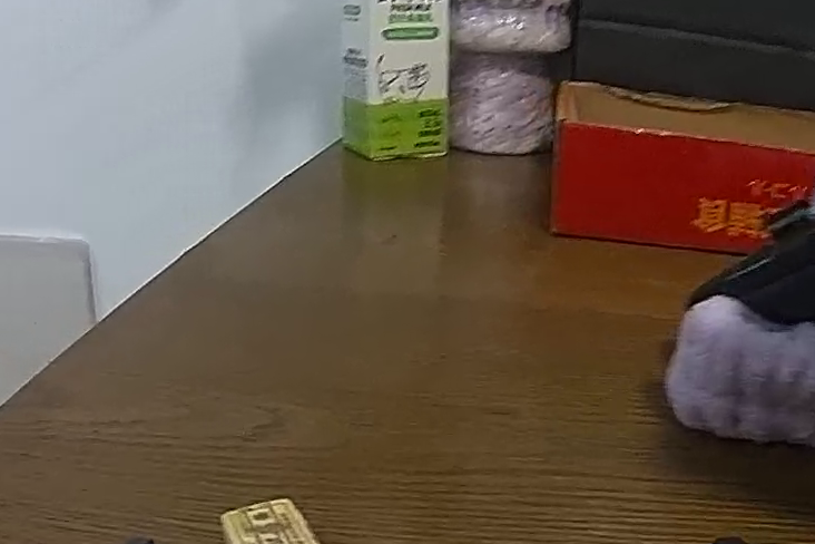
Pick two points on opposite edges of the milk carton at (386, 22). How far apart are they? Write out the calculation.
Actual span ≈ 8.9 cm
Edge pixels: (342, 22), (448, 22)
Span in pixels = 448 − 342 = 106 px
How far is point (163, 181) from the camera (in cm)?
91.2
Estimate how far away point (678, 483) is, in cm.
26.5
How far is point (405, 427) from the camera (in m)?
0.29
